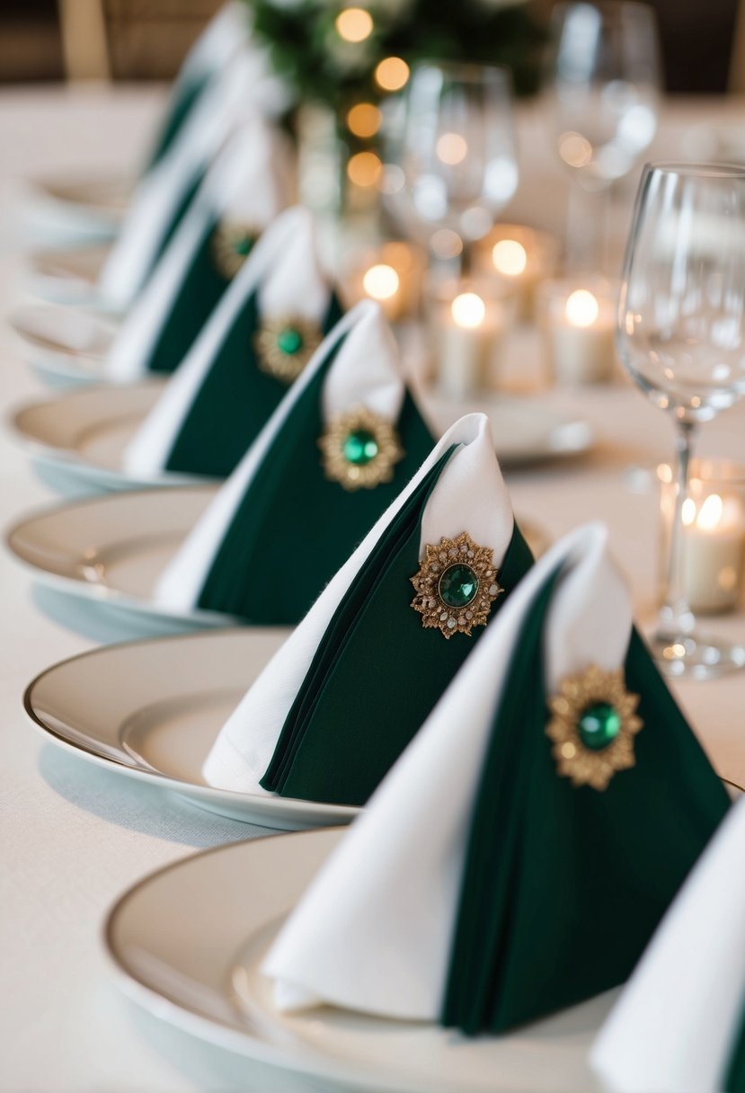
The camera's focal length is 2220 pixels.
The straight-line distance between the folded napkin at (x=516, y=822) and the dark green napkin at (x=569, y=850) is 1.0 inches.
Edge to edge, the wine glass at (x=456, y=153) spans 3.7 inches.
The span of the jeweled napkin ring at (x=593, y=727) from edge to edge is 1.6 inches.
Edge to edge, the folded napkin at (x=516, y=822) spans 6.2 inches.
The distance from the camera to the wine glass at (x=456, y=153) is 67.6 inches.
